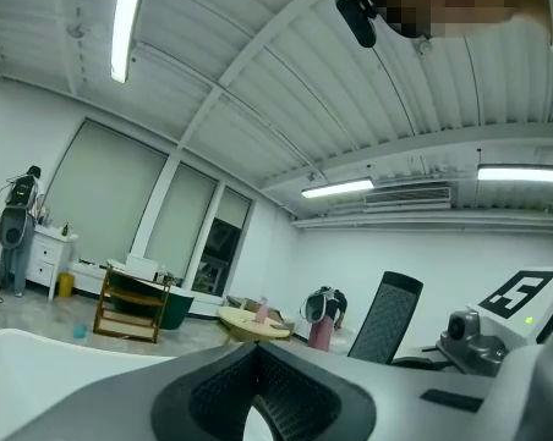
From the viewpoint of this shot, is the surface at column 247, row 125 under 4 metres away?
Yes

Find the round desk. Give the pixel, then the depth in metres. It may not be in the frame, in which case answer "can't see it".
column 252, row 328, 1.02 metres

